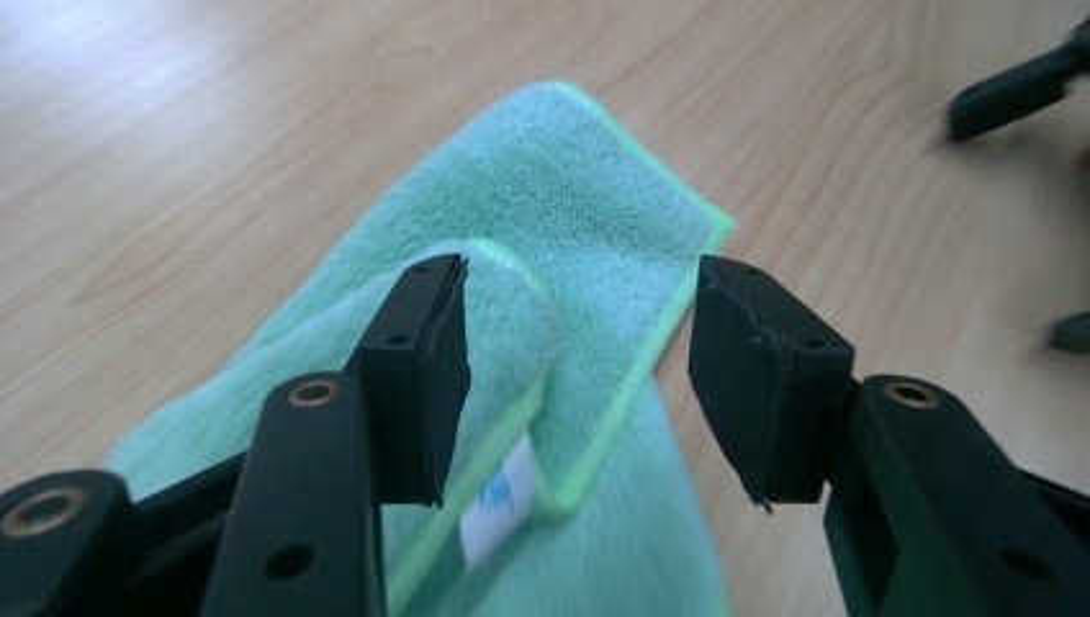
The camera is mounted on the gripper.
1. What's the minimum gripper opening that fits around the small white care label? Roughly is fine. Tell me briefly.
Approximately 14 mm.
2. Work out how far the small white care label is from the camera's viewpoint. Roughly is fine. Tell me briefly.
143 mm, roughly.
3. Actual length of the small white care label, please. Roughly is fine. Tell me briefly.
I'd say 29 mm.
